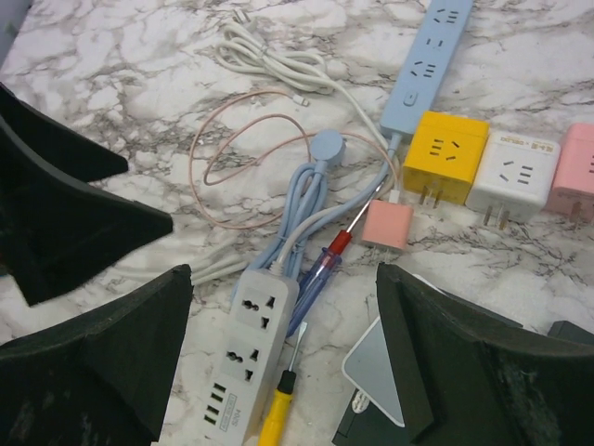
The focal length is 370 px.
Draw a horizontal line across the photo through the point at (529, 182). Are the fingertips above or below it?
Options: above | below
below
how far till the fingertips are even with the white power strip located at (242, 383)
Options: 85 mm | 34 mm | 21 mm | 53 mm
21 mm
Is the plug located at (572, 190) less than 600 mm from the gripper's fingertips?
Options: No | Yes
Yes
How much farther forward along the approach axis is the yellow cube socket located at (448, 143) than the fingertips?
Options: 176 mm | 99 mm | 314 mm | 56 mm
176 mm
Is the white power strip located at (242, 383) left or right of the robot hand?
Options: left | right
left
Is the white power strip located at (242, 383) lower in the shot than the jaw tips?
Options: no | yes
yes
